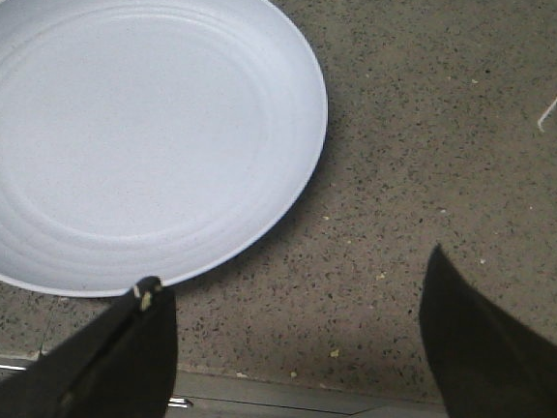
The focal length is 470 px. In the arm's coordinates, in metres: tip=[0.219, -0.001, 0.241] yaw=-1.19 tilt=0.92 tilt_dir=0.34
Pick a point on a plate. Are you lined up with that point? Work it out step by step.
Plate: at (155, 103)
Going straight down, the gripper lands at: (284, 389)
Gap right in the picture ≈ -0.080 m
Gap up in the picture ≈ 0.166 m
Picture right, in the arm's axes = (cos(yaw), sin(yaw)) = (cos(-1.19), sin(-1.19)) = (0.372, -0.928)
Picture up, in the arm's axes = (-sin(yaw), cos(yaw)) = (0.928, 0.372)
Move = gap right · picture right + gap up · picture up = -0.080 · (0.372, -0.928) + 0.166 · (0.928, 0.372) = (0.124, 0.136) m
New position = tip + move = (0.219, -0.001) + (0.124, 0.136) = (0.343, 0.135) m
Distance to move = √(0.124² + 0.136²) = 0.184 m
Lined up (within 0.02 m)? 0.184 ≥ 0.02, so no
